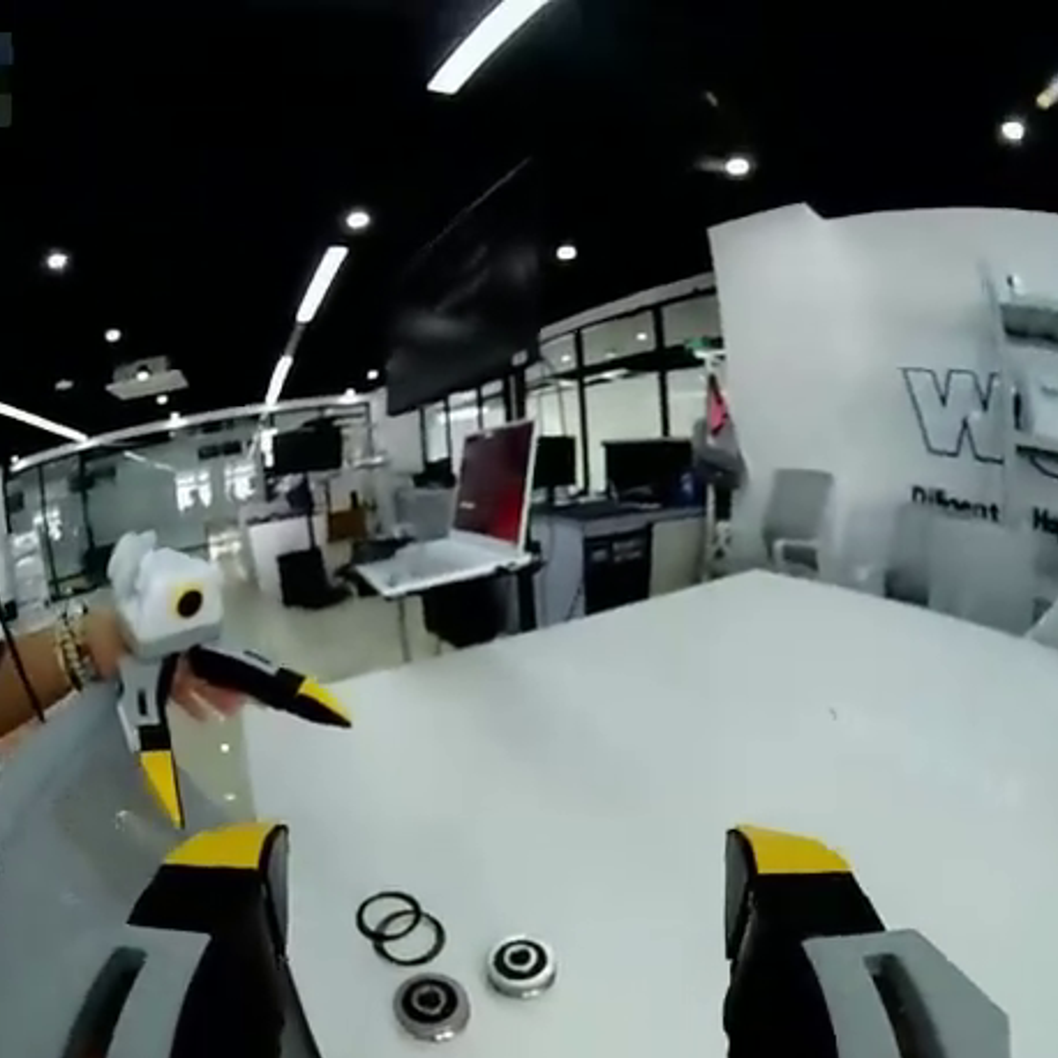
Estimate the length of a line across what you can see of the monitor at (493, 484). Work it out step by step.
Actual size ≈ 21.0 cm
Endpoints: (488, 535), (501, 425)
Size in the image = sqrt((501 - 488)^2 + (535 - 425)^2) = 111 px
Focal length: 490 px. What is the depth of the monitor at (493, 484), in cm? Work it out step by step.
Distance = focal length * actual size / size in the image = 490 * 21.0 / 111 = 92.7 cm
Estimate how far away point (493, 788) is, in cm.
42.1
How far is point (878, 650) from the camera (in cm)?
61.2
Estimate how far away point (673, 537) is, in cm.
241.5
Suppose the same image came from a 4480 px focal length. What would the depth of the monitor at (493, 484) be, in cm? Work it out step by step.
Distance = focal length * actual size / size in the image = 4480 * 21.0 / 111 = 847.6 cm
